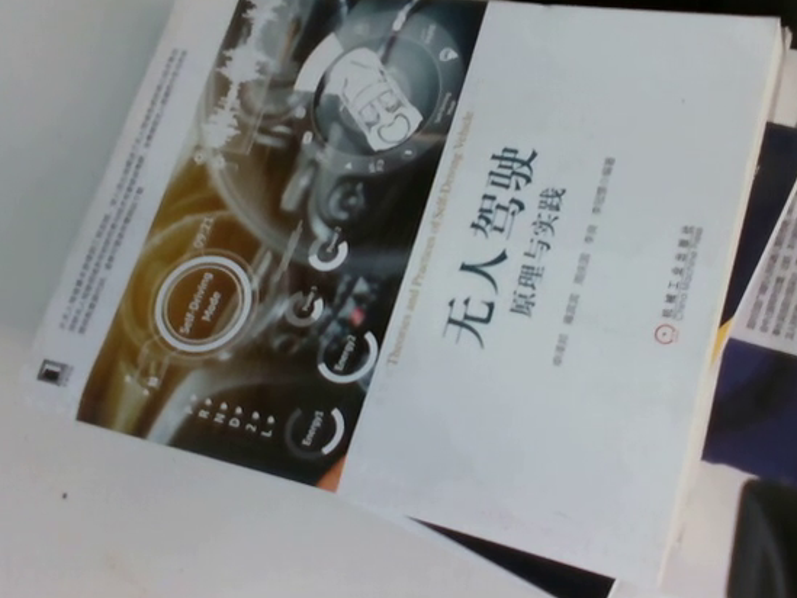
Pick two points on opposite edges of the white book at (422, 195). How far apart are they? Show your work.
Real size ≈ 19.1 cm
Edge pixels: (340, 493), (476, 2)
Size in pixels = √((476 - 340)² + (493 - 2)²) = 509 px
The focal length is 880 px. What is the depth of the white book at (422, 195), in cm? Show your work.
Depth = focal length · real size / size in pixels = 880 · 19.1 / 509 = 33.0 cm
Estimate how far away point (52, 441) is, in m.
0.434
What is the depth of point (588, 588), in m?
0.273
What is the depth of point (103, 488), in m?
0.418
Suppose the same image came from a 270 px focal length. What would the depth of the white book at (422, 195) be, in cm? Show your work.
Depth = focal length · real size / size in pixels = 270 · 19.1 / 509 = 10.1 cm
